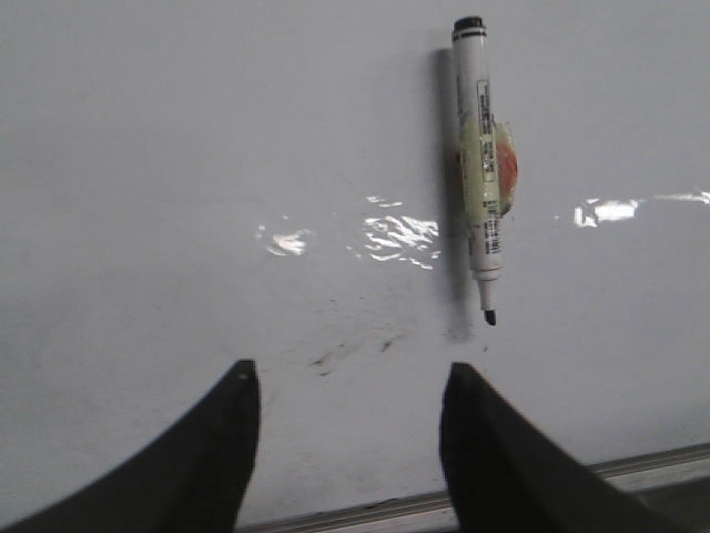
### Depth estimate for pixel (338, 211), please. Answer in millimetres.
251 mm or so.

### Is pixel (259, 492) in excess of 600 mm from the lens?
no

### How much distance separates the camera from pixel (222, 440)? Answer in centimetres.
It's 10.1 cm away.

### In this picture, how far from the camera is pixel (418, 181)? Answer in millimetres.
About 258 mm.

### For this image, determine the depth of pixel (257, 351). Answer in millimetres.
Close to 247 mm.

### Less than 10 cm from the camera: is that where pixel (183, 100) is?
no

